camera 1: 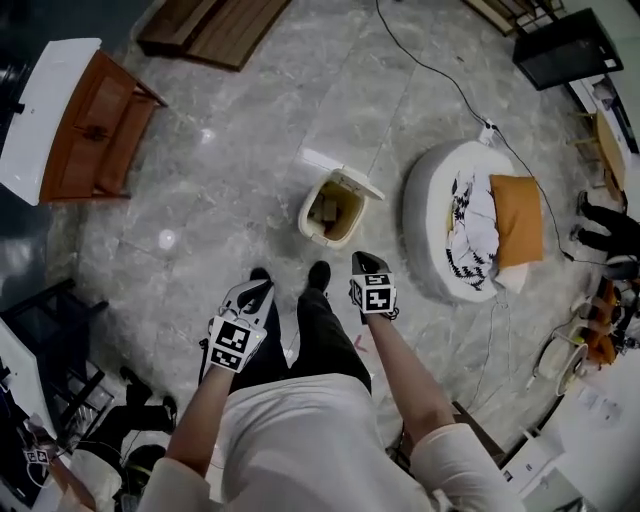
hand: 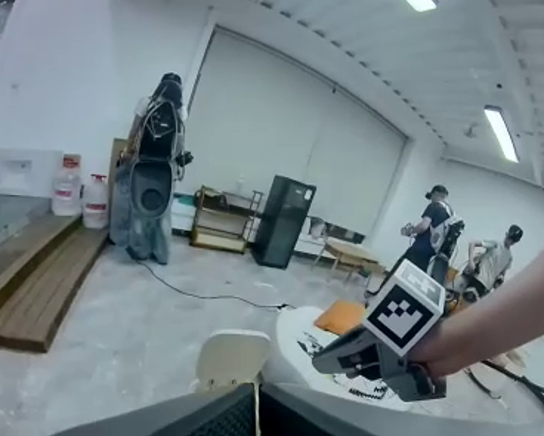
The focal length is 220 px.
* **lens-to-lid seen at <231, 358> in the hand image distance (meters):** 0.49
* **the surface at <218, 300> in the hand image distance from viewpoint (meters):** 1.61
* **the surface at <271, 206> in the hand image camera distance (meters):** 2.74
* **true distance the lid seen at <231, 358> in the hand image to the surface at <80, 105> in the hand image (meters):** 2.89
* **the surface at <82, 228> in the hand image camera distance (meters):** 1.80
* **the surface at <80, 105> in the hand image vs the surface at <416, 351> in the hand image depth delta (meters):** 1.72
